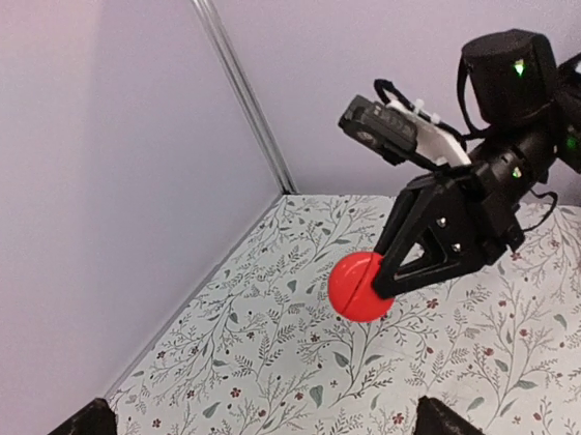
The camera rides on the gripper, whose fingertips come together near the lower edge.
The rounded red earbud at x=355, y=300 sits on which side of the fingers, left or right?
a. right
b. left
a

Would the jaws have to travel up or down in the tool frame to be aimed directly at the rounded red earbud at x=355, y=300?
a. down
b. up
a

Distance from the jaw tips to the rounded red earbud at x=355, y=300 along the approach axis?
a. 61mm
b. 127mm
b

